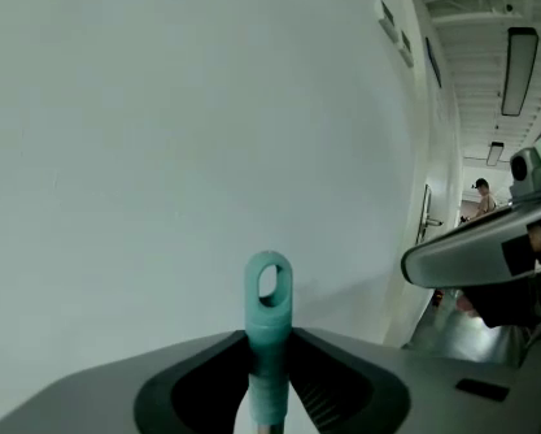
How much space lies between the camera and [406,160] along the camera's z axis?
0.434 meters

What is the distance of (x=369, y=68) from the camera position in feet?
0.900

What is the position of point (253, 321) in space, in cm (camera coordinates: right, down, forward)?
(-0.8, 5.0, 8.5)

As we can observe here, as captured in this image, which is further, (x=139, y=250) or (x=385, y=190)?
(x=385, y=190)

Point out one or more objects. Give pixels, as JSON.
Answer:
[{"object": "mop", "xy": [269, 291]}]

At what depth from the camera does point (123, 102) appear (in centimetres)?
9.8

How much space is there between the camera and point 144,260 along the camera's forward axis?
0.118 meters

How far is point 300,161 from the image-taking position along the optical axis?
0.653 feet

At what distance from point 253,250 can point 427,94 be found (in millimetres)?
690

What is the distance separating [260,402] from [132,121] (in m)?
0.191

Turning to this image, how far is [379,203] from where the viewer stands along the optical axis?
34.4 cm

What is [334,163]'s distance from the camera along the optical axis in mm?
237

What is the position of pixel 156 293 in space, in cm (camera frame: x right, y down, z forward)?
(-8.4, 5.4, 12.5)

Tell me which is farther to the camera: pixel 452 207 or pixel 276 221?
pixel 452 207

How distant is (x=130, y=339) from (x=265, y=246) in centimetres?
14.0

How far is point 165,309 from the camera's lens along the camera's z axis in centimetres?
12.9

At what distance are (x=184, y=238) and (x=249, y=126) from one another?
104 millimetres

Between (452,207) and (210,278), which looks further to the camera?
(452,207)
